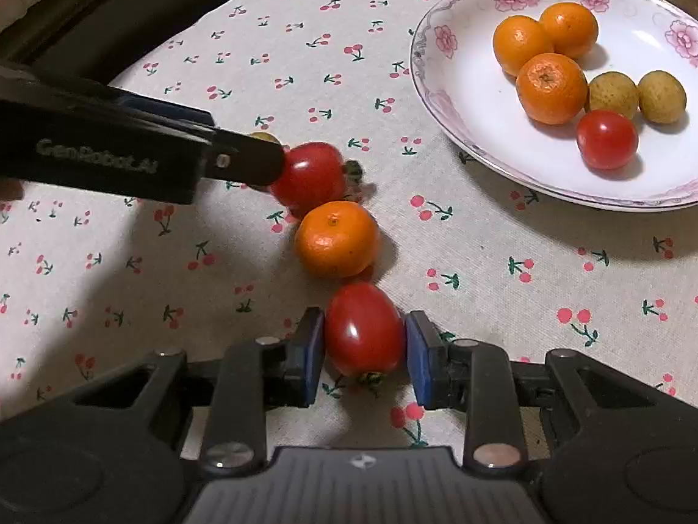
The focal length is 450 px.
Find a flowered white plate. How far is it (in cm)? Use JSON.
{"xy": [664, 200], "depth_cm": 14.5}
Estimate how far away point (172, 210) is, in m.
0.23
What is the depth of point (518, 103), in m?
0.22
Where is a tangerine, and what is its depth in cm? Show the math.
Location: (337, 238)
Edges: (294, 234), (378, 244)
Size in the image = √((378 - 294)² + (244 - 234)²) = 85 px
Physical size ≈ 3.4 cm
Distance = focal length · physical size / size in the image = 450 · 3.4 / 85 = 18.0 cm
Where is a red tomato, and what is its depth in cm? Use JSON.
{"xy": [363, 336], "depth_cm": 13.6}
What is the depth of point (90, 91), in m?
0.16
